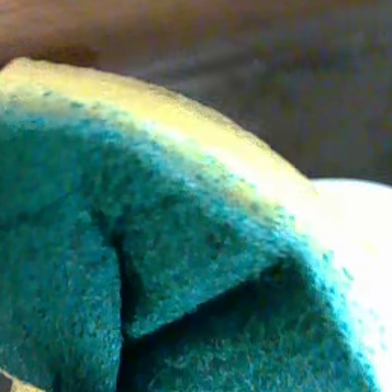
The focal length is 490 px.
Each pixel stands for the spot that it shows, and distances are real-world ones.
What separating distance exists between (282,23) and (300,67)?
0.063 ft

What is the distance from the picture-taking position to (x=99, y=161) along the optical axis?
0.073 metres

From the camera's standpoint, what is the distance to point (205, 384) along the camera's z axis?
0.079 m

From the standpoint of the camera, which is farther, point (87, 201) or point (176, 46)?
point (176, 46)

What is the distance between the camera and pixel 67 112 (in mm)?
73

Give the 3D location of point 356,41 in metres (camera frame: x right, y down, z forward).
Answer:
(0.063, -0.062, 0.218)

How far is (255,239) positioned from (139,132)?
24 mm

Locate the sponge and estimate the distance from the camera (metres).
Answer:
(132, 268), 0.077 metres

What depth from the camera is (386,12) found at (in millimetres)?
218

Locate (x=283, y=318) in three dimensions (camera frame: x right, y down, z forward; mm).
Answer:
(13, 19, 79)

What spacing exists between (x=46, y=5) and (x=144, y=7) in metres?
0.038

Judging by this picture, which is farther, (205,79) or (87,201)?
(205,79)

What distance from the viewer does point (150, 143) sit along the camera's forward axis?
0.246 ft

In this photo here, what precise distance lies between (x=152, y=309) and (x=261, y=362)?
1.9 cm

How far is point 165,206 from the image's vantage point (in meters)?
0.075

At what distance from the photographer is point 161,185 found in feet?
0.245

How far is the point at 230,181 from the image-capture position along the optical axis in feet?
0.255
